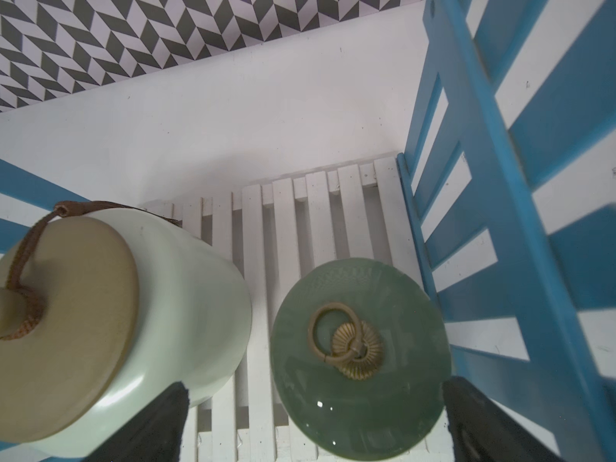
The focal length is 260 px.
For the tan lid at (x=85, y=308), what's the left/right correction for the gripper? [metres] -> 0.109 m to the left
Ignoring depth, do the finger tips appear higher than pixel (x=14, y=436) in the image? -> yes
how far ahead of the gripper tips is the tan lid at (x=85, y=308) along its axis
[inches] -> 1.5 in
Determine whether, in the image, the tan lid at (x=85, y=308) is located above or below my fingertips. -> above
